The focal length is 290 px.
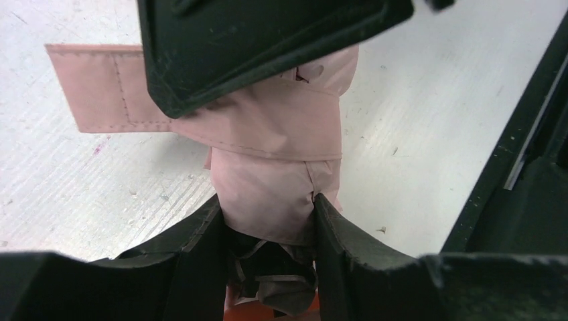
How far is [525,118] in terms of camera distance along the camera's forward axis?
0.208 m

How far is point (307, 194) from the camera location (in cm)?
11.7

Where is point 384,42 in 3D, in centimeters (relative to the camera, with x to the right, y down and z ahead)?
(7.0, -8.4, 19.8)

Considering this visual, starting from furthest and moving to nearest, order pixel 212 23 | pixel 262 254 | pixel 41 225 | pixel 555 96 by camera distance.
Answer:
pixel 555 96, pixel 41 225, pixel 262 254, pixel 212 23

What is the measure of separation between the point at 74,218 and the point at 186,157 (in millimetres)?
64

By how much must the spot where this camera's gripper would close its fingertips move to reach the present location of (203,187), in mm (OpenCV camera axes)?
(-39, -4, 11)

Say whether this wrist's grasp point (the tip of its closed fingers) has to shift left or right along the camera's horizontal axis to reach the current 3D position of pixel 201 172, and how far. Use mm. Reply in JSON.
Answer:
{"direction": "left", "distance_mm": 40}

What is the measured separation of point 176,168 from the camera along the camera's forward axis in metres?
0.160

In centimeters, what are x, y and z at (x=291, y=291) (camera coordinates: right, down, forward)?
(0.4, 5.4, 12.2)

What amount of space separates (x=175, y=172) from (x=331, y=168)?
8.8 cm

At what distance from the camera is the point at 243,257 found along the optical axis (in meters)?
0.120

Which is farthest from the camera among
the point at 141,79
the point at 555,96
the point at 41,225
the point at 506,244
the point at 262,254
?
the point at 555,96

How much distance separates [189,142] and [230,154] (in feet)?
0.208

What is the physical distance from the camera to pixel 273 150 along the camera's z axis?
10.9cm

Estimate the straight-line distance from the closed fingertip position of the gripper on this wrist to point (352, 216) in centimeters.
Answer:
5.3

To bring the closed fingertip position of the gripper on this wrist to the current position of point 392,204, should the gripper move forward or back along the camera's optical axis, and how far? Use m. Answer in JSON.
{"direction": "forward", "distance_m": 0.027}

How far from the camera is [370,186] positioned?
6.93 inches

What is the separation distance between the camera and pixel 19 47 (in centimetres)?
16.0

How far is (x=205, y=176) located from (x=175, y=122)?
0.059 m

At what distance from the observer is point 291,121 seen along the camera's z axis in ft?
0.364

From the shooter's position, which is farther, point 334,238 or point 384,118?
point 384,118

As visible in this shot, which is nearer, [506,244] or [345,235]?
[345,235]

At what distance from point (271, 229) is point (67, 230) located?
0.110m

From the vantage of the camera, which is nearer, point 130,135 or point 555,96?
point 130,135

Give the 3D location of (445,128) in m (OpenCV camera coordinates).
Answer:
(0.109, -0.024, 0.192)

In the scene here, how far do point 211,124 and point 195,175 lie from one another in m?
0.065

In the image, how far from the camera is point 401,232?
0.174 m
